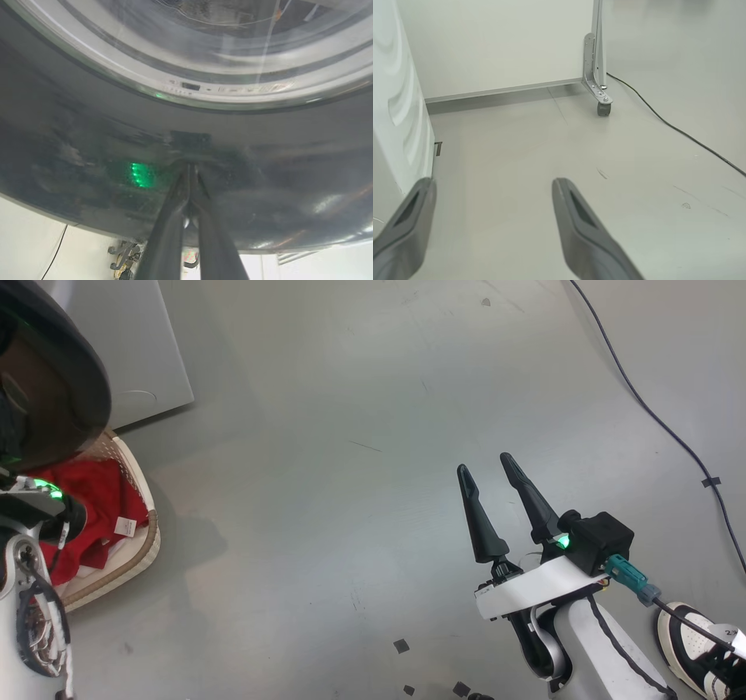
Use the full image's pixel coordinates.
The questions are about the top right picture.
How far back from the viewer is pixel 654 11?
2.160 m

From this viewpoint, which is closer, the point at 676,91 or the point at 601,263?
the point at 601,263

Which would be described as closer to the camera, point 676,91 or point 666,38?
point 676,91

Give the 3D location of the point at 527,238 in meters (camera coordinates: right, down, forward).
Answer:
(-0.067, 0.206, 0.622)

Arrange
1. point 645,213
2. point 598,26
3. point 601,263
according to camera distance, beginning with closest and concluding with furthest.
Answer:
point 601,263
point 645,213
point 598,26

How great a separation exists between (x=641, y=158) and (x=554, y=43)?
19.21 inches

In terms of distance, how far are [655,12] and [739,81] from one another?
3.541 feet

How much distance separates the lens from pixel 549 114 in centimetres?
106.1

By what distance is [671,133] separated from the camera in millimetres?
960

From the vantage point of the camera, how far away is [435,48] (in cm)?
94.3

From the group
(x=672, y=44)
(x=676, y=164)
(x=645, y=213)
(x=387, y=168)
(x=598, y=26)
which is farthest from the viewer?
(x=672, y=44)

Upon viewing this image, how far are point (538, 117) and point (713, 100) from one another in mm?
562

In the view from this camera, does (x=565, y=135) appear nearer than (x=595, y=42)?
Yes

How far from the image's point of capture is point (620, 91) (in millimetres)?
1196

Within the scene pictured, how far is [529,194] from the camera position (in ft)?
2.410

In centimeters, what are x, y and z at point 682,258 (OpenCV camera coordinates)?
(21.8, 21.8, 60.5)

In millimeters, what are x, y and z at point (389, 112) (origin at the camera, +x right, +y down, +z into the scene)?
(-293, -51, 472)

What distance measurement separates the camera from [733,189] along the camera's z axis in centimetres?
76.5

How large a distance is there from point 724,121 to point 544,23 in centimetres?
61.3

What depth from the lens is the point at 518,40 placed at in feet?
3.351

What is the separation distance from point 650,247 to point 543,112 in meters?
0.593

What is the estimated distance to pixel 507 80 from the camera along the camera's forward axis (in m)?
1.091

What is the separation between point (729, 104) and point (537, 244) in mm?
804
